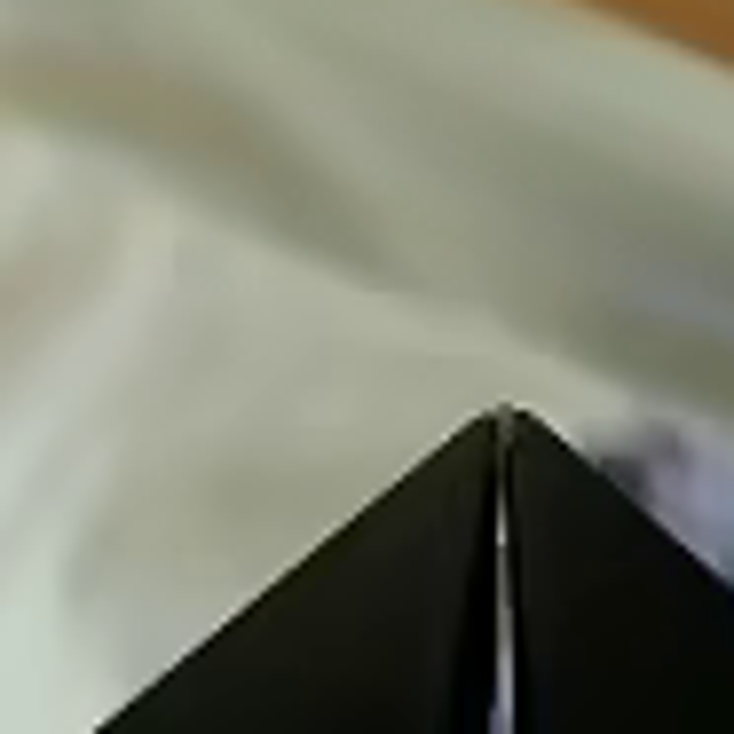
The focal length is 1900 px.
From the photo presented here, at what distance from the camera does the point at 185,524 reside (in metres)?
0.305

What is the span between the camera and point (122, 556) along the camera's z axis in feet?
0.982

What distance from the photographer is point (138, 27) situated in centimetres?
27.0

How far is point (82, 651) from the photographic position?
0.300 m

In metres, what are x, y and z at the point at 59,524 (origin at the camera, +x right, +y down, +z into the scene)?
(-0.046, 0.023, 0.292)

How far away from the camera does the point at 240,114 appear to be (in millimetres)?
287

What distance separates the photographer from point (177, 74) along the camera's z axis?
27.8 cm

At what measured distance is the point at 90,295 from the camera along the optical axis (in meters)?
0.286

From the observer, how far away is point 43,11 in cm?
26.0

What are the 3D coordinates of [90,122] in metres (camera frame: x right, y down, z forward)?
(-0.040, -0.035, 0.274)

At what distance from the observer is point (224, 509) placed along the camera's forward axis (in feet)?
1.011
